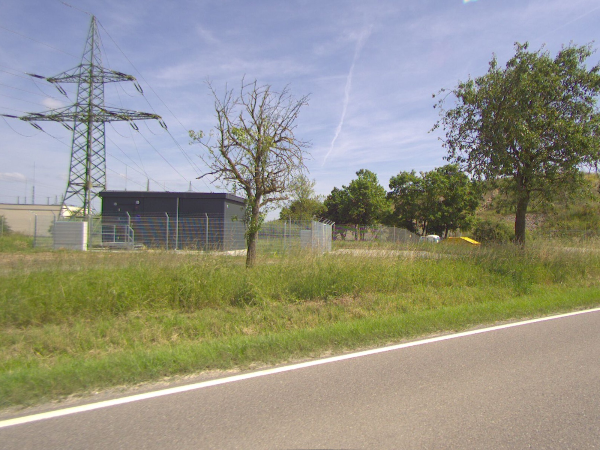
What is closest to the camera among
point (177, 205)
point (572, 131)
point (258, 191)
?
point (258, 191)

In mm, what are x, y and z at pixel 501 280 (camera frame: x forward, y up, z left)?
(9955, -1488, -5617)

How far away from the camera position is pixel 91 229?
77.5 ft

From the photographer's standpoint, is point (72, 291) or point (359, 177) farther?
point (359, 177)

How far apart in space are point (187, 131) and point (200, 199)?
17.7m

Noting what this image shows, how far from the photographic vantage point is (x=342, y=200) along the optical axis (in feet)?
220

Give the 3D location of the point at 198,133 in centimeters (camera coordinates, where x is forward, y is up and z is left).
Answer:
(773, 180, 207)

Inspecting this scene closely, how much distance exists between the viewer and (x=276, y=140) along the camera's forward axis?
7.43 m

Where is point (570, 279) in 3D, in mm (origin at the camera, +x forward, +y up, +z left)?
(11150, -1670, -8547)

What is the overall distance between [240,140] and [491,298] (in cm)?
678

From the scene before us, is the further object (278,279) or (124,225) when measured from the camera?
(124,225)

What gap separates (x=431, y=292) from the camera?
853 centimetres

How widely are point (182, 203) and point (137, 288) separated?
63.5 feet

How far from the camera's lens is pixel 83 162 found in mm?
40741

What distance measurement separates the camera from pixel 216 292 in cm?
691

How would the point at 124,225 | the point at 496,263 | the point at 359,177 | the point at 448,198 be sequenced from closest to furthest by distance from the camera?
the point at 496,263 < the point at 124,225 < the point at 448,198 < the point at 359,177

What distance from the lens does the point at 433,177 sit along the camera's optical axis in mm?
47688

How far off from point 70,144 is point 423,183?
42.9m

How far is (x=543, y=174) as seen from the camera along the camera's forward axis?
12524 millimetres

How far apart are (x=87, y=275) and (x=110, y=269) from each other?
37cm

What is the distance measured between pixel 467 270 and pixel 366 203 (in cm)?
5732

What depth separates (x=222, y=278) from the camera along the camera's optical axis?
7213 millimetres

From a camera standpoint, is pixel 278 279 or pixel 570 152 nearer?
pixel 278 279
